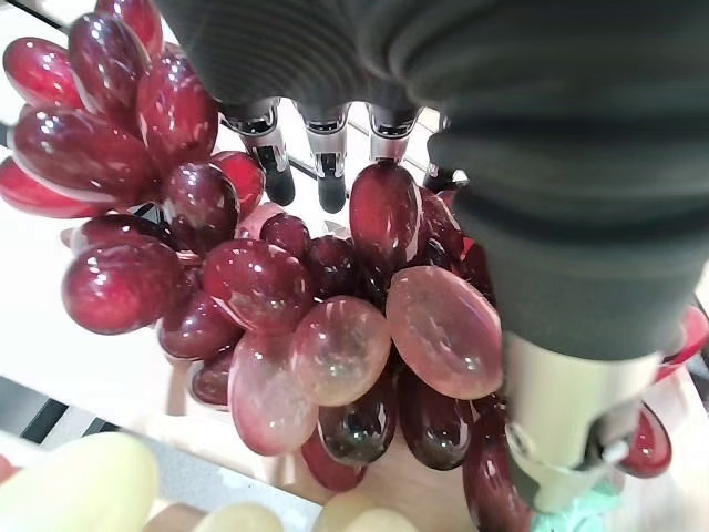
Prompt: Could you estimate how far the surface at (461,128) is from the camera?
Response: about 5.5 centimeters

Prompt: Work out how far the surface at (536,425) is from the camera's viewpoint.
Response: about 6.8 centimeters

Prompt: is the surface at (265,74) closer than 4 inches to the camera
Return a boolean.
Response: true

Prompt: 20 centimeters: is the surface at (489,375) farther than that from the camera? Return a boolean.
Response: false

